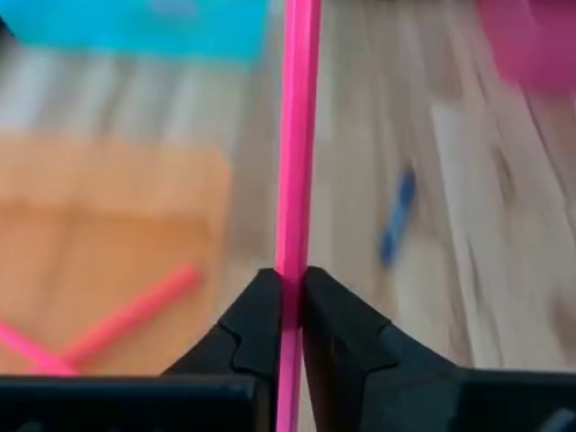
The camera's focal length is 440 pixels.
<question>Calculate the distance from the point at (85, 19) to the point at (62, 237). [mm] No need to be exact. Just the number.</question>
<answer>213</answer>
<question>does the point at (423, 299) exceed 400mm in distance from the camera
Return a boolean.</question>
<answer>false</answer>
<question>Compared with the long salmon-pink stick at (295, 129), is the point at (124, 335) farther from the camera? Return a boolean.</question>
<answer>true</answer>
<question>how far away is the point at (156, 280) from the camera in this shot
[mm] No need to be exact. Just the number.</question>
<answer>288</answer>
